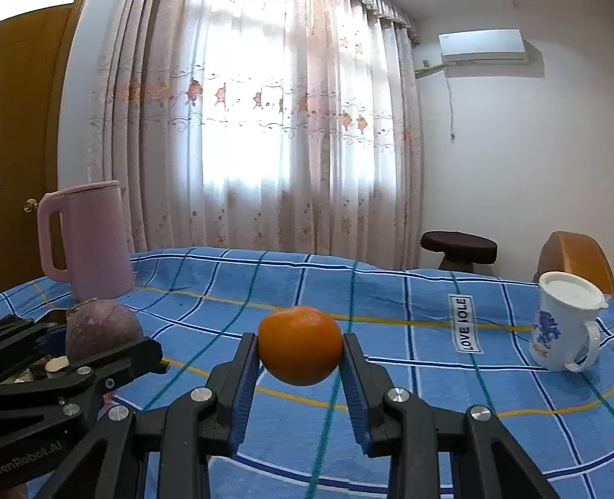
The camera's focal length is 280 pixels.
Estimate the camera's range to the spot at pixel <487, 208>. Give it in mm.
Estimated at 2011 mm.
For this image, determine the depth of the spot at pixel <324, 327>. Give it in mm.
The spot at pixel <324, 327> sits about 107 mm away.
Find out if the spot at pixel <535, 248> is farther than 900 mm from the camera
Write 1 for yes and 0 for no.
1
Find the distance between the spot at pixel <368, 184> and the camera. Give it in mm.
The camera is 1942 mm from the spot at pixel <368, 184>.
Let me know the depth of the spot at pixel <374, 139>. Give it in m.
Close to 1.939 m.
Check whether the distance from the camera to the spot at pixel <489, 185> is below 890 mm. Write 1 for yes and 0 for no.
0
